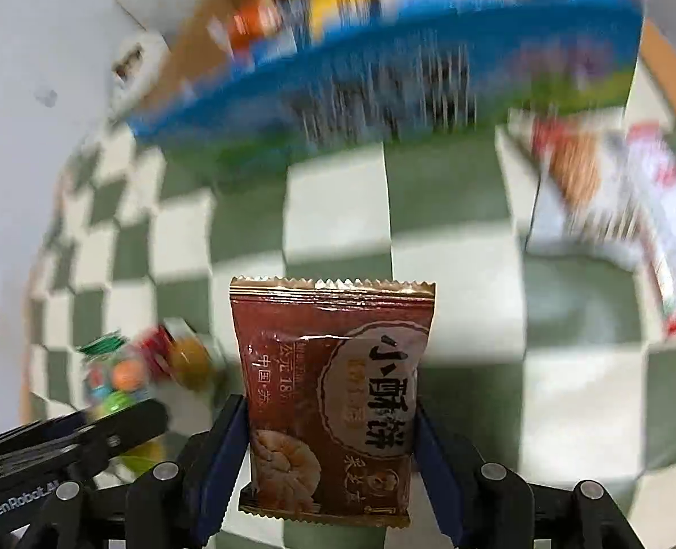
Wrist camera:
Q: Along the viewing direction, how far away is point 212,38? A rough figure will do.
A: Point 212,38 sits about 29 centimeters away.
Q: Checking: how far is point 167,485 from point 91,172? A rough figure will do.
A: ~51 centimeters
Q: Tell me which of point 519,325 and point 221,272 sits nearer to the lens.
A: Pretty sure it's point 519,325.
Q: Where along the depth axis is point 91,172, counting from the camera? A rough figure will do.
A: Somewhere near 40 centimeters.
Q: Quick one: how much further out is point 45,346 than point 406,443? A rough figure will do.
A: Estimated 26 centimeters.
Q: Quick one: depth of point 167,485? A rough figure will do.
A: Point 167,485 sits about 6 centimeters away.
